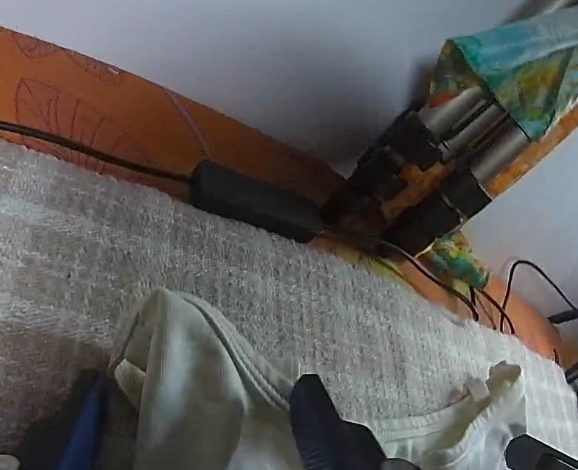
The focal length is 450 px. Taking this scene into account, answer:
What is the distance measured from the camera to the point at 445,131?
221mm

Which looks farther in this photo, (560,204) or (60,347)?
(560,204)

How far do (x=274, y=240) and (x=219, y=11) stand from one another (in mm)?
119

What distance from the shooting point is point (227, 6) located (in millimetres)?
207

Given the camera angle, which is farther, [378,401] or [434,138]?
[434,138]

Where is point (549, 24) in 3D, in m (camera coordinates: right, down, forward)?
(0.115, -0.088, 0.154)

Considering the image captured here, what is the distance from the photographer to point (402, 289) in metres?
0.260

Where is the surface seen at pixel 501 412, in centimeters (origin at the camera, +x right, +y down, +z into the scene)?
(11.7, 9.0, 20.9)

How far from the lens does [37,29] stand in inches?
7.65

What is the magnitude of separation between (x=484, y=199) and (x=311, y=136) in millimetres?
111

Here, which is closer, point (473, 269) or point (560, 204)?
point (473, 269)

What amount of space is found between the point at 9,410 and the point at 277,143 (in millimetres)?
217

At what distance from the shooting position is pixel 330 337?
19.4cm

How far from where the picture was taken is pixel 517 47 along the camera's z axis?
0.527 feet

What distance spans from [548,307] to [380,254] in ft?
1.154

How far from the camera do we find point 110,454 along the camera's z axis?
10.7cm

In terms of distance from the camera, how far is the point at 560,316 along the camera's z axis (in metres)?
0.506

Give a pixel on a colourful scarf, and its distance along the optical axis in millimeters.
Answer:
(522, 76), 181 millimeters
